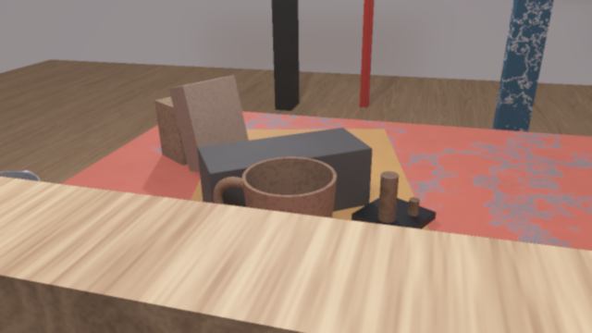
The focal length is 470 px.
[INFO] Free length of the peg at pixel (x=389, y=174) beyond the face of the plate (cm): 5.3 cm
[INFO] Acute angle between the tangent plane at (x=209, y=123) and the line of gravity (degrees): 15 degrees
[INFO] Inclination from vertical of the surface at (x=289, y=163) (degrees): 5 degrees
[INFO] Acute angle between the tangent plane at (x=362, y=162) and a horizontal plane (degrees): 90 degrees
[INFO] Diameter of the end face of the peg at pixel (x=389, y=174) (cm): 1.9 cm
